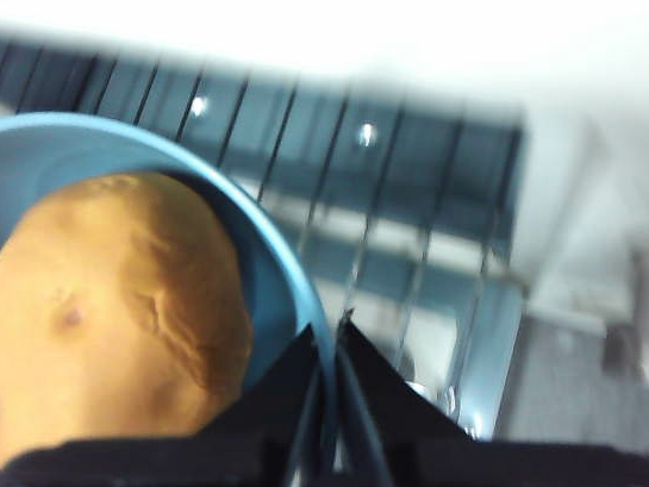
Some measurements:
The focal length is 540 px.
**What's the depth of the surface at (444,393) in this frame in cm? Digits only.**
24.7

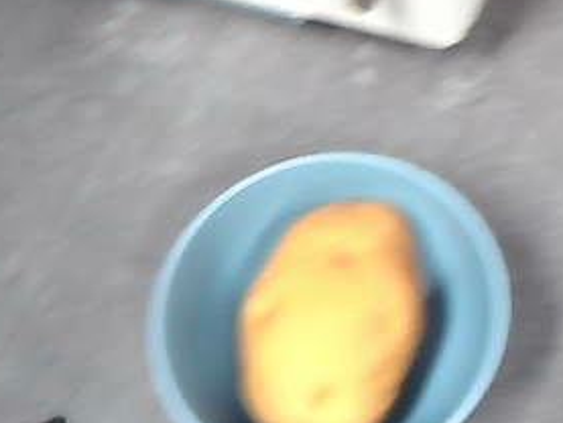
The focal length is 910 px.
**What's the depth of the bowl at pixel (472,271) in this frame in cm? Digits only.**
32.4

